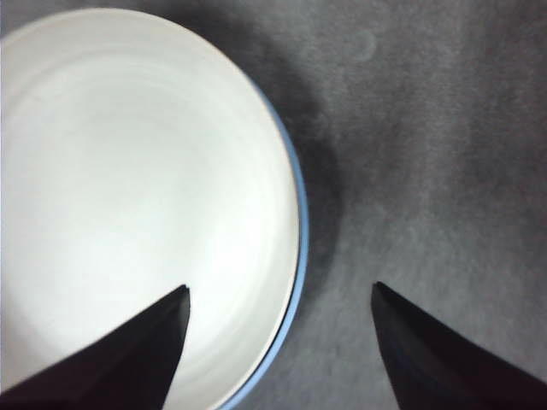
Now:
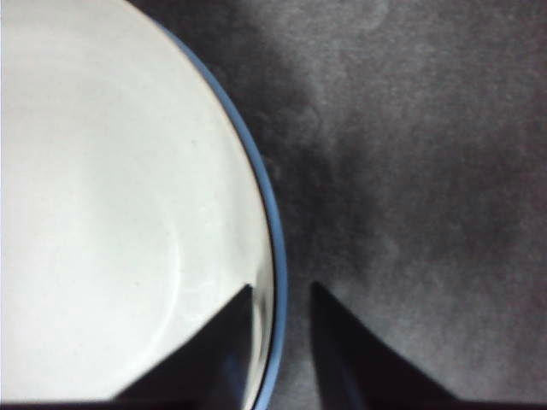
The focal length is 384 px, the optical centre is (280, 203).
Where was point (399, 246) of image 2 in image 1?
[386, 209]
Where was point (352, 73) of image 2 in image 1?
[352, 90]
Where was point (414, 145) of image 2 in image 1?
[395, 138]
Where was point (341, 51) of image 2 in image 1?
[344, 75]
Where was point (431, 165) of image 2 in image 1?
[407, 151]
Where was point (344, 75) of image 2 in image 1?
[346, 91]
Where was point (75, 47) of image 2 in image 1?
[154, 70]
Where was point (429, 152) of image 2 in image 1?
[405, 143]
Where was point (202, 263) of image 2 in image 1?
[242, 225]
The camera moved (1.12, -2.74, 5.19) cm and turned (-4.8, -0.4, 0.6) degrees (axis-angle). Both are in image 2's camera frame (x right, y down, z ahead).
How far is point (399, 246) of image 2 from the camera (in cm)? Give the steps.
In image 1: (386, 209)
Lens distortion: small
With the camera's turn undone = (386, 209) rotated by (4.8, 0.4, -0.6) degrees = (389, 176)
Shift in y = 176 − 246 = -70 px
Pixels from centre = 176 − 203 = -27 px
Depth = (focal length × move down − pixels from centre × move ahead) ÷ shift = (384 × (-2.74) − (-27) × 5.19) ÷ (-70) = (-1052.16 − (-140.13)) ÷ (-70) = -912.03 ÷ (-70) = 13.0 cm
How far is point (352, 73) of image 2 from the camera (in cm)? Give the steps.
In image 1: (352, 90)
Lens distortion: small
With the camera's turn undone = (352, 90) rotated by (4.8, 0.4, -0.6) degrees = (356, 53)
Shift in y = 53 − 73 = -20 px
Pixels from centre = 53 − 203 = -150 px
Depth = (focal length × move down − pixels from centre × move ahead) ÷ shift = (384 × (-2.74) − (-150) × 5.19) ÷ (-20) = (-1052.16 − (-778.5)) ÷ (-20) = -273.66 ÷ (-20) = 13.7 cm
